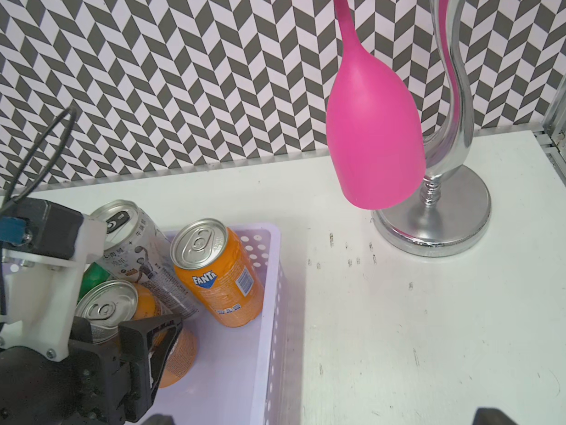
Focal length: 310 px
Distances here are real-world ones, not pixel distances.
A straight line from the spot at (125,302) to the spot at (106,228) would be 6.0 cm long.
A straight line from the spot at (114,380) to the spot at (72,269) would be 7.8 cm long.
The Euclidean distance from the spot at (413,61) to the spot at (324,332) measures 36.4 cm.
In camera coordinates, the spot at (72,269) has a depth of 22.5 cm.
